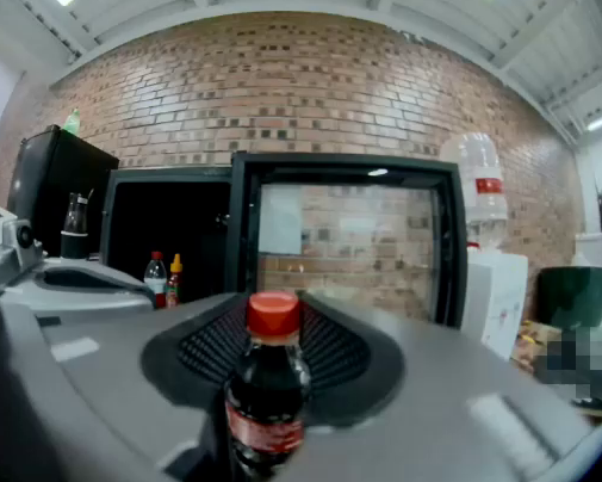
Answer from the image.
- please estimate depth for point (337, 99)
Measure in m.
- 0.701 m.
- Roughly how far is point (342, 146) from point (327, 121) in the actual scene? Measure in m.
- 0.140 m.
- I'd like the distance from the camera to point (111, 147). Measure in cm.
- 57.8 cm.
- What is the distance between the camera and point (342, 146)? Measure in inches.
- 28.0 in.
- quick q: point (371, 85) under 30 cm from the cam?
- No.
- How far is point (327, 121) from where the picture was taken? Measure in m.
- 0.700 m.
